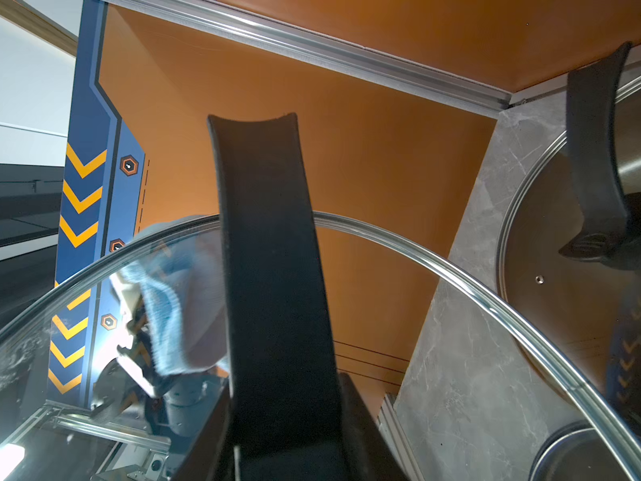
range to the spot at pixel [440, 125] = 0.659 meters
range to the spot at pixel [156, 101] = 0.583 meters
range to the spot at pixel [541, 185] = 0.384 meters
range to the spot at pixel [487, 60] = 0.538 meters
